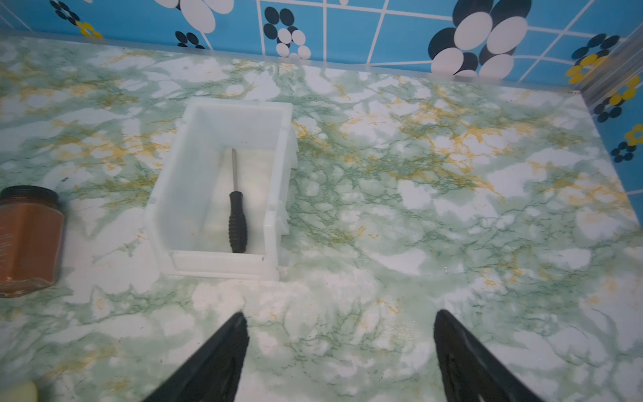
Depth-wise, of the spot at pixel column 534, row 218 and the white bin at column 223, row 261, the nearer is the white bin at column 223, row 261.
The range from the camera to the screwdriver at column 237, row 215 is 27.1 centimeters.
In this image, the depth of the spot at pixel column 126, row 342 is roughly 23.3 centimeters.
Of the spot at pixel column 215, row 48 and the spot at pixel column 559, row 364, the more remote from the camera is the spot at pixel column 215, row 48.
From the viewpoint of this photo, the spot at pixel column 349, row 104 is 37.3 centimeters away.
